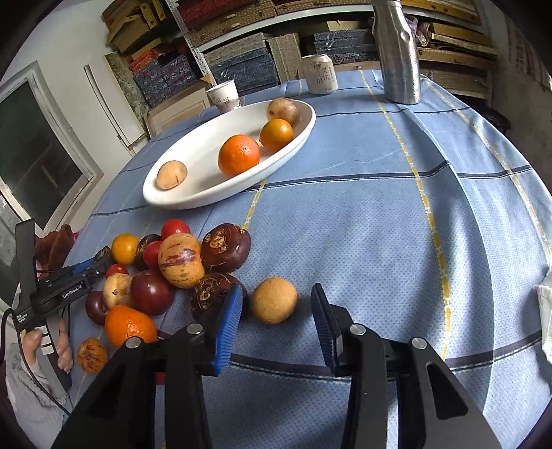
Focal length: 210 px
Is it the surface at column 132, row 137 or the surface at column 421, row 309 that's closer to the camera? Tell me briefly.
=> Should be the surface at column 421, row 309.
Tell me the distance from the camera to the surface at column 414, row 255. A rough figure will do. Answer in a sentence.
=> I'd estimate 12 cm.
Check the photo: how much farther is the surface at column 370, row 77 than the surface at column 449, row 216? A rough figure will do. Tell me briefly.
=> Around 25 cm deeper.
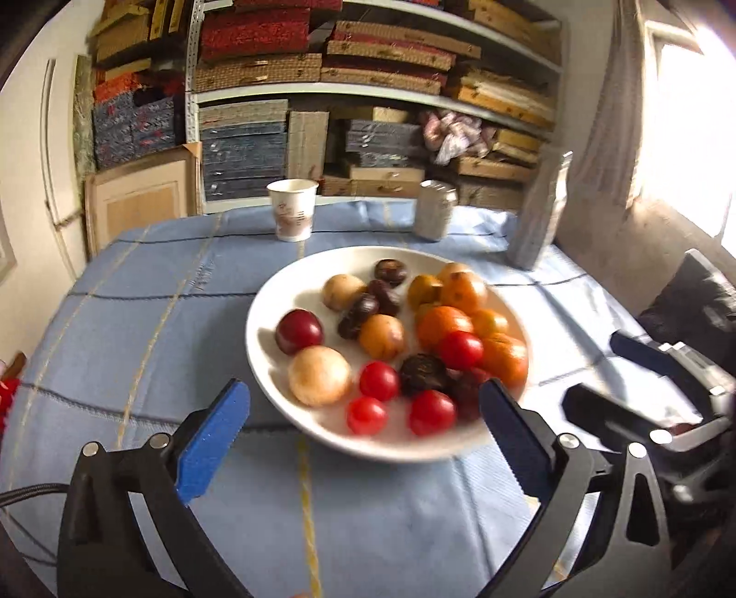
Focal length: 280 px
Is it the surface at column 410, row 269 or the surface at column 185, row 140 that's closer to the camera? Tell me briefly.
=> Should be the surface at column 410, row 269.
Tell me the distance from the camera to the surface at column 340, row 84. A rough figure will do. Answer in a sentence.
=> I'd estimate 91 cm.
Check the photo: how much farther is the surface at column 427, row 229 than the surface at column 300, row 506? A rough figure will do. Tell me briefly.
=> Around 30 cm deeper.
